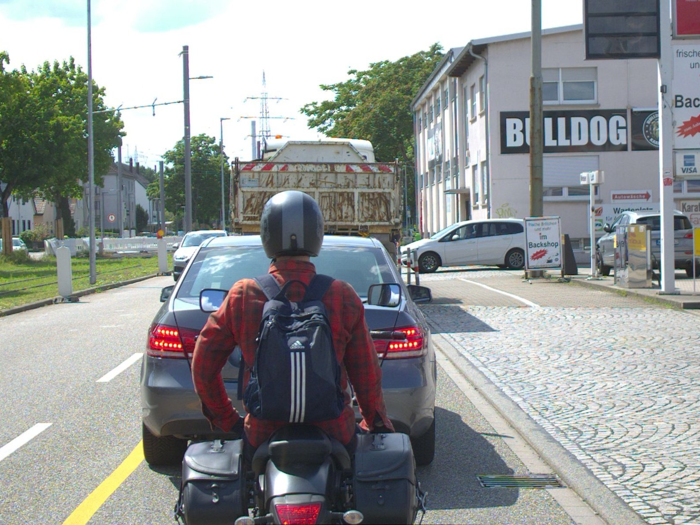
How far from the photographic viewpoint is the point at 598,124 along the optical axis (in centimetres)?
5014

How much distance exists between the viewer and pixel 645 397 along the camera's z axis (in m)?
12.7

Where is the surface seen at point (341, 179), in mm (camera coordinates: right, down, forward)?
(-131, -1216, 22165)

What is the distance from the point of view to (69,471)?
948 centimetres

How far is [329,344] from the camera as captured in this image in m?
5.17

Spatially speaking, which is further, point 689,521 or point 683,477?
point 683,477

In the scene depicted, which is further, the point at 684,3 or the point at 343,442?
the point at 684,3

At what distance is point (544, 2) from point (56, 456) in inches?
1138

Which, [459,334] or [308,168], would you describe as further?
[308,168]

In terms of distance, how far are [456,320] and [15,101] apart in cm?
5305

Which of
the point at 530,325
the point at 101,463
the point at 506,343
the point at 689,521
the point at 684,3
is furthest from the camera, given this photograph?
the point at 684,3

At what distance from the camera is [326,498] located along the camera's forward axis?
5.03m

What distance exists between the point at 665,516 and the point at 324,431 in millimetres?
3300

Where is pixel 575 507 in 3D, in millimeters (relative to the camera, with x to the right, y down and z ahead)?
(1255, 1351, 8327)

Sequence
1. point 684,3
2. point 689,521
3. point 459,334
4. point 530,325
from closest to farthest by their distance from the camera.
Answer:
point 689,521
point 459,334
point 530,325
point 684,3

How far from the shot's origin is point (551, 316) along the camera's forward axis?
23318 millimetres

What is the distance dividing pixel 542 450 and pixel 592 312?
44.5ft

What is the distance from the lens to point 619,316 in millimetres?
22637

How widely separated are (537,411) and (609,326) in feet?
29.4

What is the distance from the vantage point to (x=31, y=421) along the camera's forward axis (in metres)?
11.9

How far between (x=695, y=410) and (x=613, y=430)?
4.12 feet

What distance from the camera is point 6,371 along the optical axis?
640 inches

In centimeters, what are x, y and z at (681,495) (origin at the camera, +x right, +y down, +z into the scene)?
(186, 129, 840)
